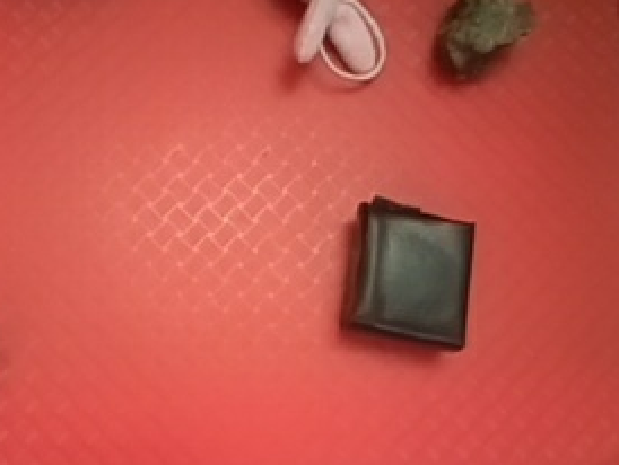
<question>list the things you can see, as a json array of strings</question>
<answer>["black square item", "pale pink item with a thin loop", "rough greenish lump", "red textured surface"]</answer>
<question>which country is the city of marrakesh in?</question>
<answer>morocco</answer>
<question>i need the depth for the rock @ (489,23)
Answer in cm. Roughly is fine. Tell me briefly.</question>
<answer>It's 33 cm away.</answer>
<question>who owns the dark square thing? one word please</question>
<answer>unknown</answer>
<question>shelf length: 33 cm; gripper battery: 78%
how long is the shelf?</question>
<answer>the shelf is 33 cm long.</answer>
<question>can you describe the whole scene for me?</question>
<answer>a dark, squarish item with a smooth face lies on a red surface with a woven-looking texture. near the top edge there's a pale pink item with a thin loop, and a rough greenish lump sits off to its right. light is glinting off the surface left of the dark item.</answer>
